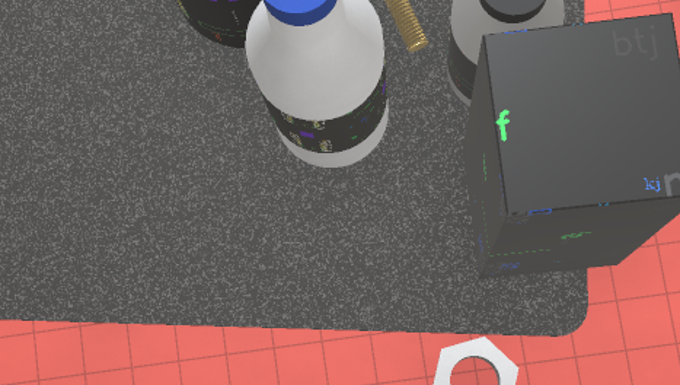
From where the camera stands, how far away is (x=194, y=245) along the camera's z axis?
74.2cm

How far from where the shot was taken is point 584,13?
2.473 feet

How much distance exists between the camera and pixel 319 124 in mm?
639

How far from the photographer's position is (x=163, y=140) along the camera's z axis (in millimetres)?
752

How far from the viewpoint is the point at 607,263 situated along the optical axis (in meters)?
0.715

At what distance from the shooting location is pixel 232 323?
0.734m

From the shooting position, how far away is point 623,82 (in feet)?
1.719

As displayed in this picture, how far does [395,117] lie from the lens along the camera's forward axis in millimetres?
748
